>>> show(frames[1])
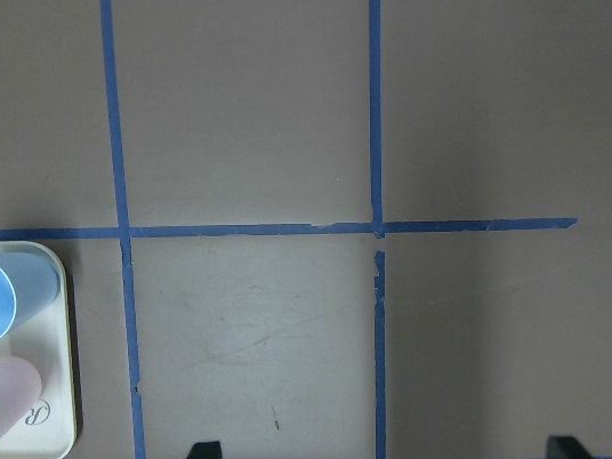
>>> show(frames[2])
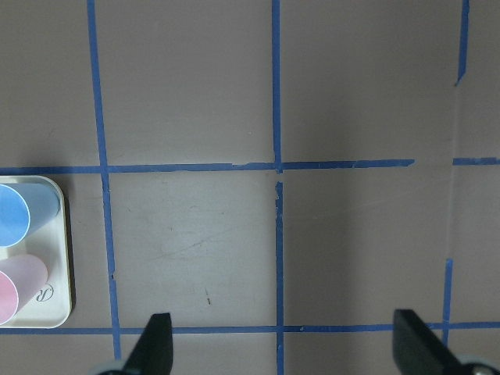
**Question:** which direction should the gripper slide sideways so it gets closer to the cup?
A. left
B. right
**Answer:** A

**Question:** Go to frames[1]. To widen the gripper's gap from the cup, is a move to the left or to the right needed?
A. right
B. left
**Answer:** A

